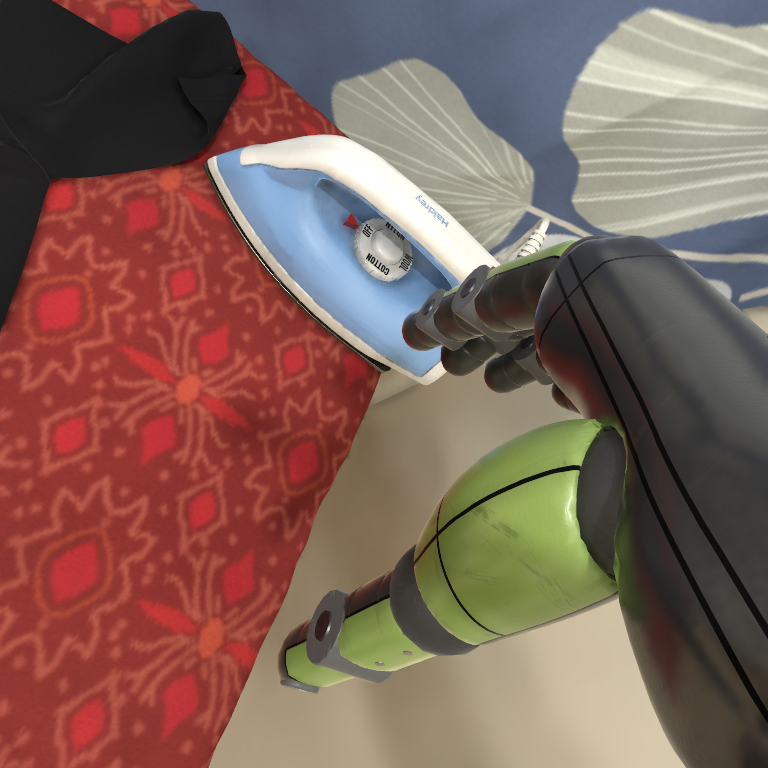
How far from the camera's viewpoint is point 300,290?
50.8cm

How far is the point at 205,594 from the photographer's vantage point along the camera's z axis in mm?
423

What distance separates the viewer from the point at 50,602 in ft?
1.231

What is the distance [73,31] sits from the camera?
47.9 centimetres

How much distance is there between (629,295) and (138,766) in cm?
39.7

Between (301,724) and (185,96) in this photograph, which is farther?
(301,724)

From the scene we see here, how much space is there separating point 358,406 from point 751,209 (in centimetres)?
39.1

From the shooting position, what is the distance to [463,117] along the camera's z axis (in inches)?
24.09

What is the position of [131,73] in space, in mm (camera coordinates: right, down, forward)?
(-183, -225, 477)

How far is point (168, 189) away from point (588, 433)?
18.12 inches

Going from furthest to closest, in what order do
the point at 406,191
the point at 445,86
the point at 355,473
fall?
the point at 355,473, the point at 445,86, the point at 406,191

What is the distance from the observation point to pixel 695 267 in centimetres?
62.5

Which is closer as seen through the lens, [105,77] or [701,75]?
[105,77]

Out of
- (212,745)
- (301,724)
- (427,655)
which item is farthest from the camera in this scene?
(301,724)

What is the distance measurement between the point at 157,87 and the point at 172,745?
1.489 ft

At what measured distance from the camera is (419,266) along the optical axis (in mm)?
534

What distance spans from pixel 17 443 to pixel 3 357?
2.10 inches

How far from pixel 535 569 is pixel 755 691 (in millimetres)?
37

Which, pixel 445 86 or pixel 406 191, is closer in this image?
pixel 406 191

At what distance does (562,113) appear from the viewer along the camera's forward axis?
1.861 ft

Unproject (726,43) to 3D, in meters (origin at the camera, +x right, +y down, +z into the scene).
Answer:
(0.250, -0.249, 0.482)

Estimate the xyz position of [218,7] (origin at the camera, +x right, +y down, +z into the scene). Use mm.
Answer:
(-153, -348, 609)

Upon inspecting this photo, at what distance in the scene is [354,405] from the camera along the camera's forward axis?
52.7 centimetres
